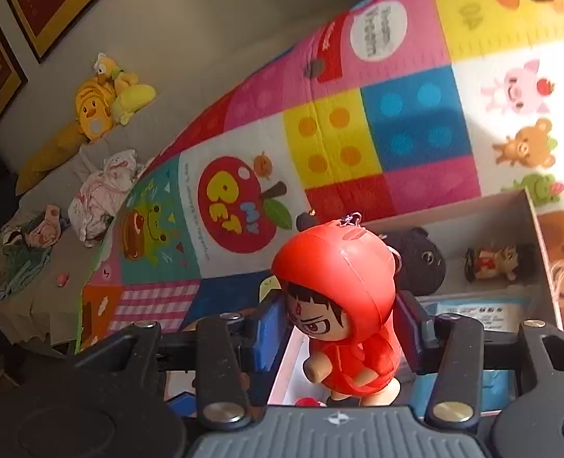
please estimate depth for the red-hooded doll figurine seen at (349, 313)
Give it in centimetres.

approx. 11.7 centimetres

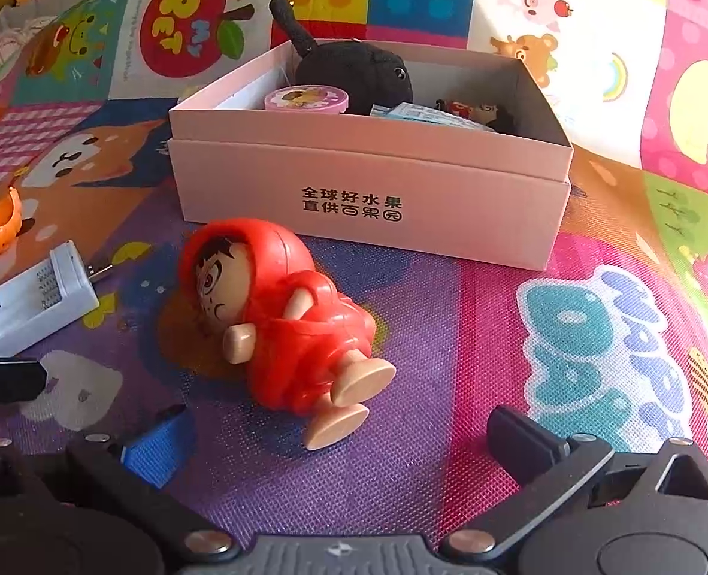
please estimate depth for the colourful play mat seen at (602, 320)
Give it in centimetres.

approx. 18.7 centimetres

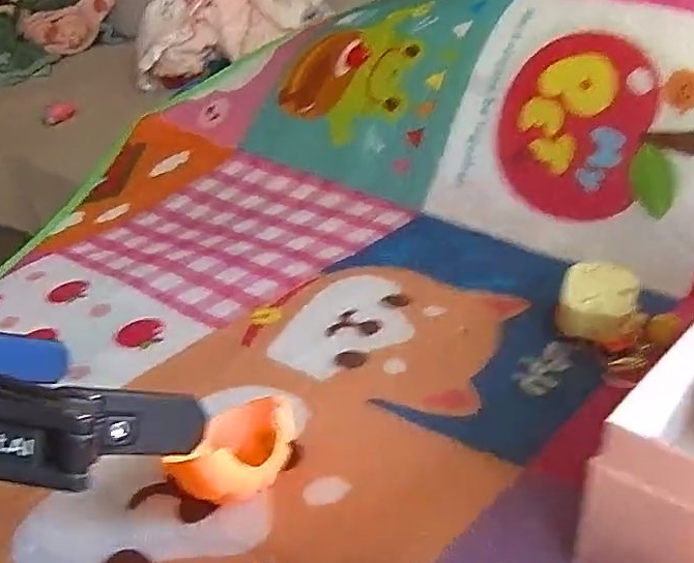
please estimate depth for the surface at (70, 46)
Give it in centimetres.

approx. 169.9 centimetres

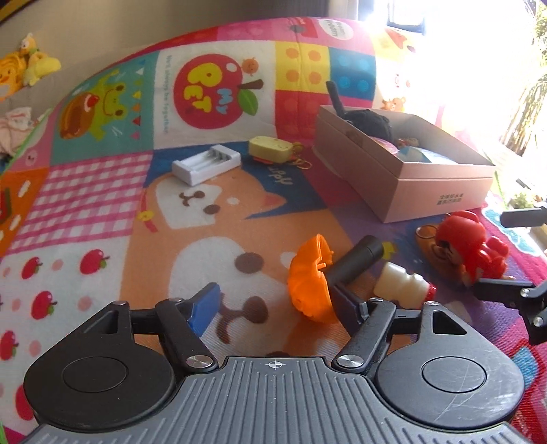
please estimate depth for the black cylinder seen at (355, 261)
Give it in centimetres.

approx. 17.7 centimetres

